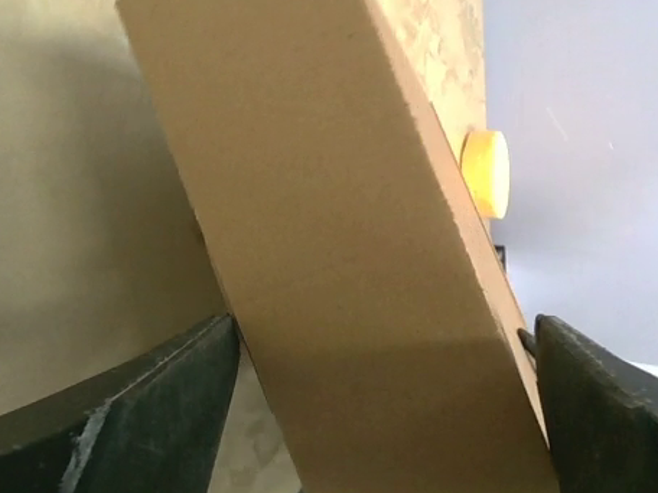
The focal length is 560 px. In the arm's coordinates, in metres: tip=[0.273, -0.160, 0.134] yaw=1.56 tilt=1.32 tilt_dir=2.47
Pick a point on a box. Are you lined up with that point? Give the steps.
Box: pixel (365, 287)
Where the gripper would land if lowered straight down: (53, 300)
Gap right in the picture: about -0.016 m (measured in the arm's xy plane; from this camera angle, the point appears right of the landing spot)
Gap up in the picture: about 0.010 m
Picture right, in the arm's axes = (cos(yaw), sin(yaw)) = (cos(1.56), sin(1.56)) = (0.011, 1.000)
Picture up, in the arm's axes = (-sin(yaw), cos(yaw)) = (-1.000, 0.011)
Move = gap right * picture right + gap up * picture up = -0.016 * (0.011, 1.000) + 0.010 * (-1.000, 0.011) = (-0.010, -0.016) m
New position = tip + move = (0.273, -0.160) + (-0.010, -0.016) = (0.263, -0.176) m
Length of the move = sqrt((-0.010)^2 + (-0.016)^2) = 0.019 m
Lined up (within 0.02 m)? 0.019 < 0.02, so yes
